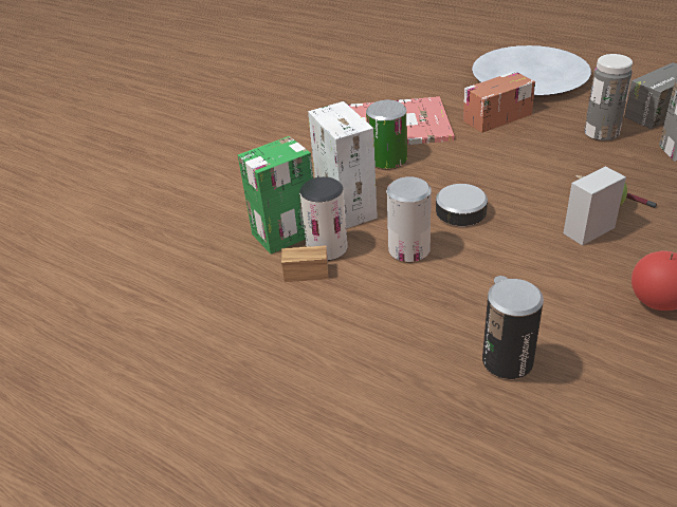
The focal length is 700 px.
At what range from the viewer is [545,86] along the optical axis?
1.530 meters

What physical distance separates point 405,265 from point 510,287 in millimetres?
259

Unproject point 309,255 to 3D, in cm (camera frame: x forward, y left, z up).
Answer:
(107.2, 4.4, -0.2)

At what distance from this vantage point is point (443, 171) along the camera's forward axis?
1300 millimetres

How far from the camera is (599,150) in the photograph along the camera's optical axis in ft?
4.332

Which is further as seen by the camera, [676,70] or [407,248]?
[676,70]

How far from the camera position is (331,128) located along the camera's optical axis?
1098mm

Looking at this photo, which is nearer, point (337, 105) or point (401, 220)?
point (401, 220)

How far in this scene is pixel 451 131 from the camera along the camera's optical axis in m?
1.390

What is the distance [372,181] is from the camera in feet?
3.774

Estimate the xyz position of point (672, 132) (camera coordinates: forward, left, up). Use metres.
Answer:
(1.267, -0.601, 0.218)

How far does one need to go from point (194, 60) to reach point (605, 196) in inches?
44.07

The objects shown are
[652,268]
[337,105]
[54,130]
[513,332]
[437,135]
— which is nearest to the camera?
[513,332]

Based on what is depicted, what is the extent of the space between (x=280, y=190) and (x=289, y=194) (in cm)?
1.9

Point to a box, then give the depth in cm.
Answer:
(275, 191), 108.2 cm

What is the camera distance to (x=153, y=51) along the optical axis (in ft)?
6.043

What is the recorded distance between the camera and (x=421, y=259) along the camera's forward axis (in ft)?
3.612

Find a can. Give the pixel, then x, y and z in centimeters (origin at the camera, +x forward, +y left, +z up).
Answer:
(388, 133), at (126.6, -9.0, 21.6)

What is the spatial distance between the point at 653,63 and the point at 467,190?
71.3 cm
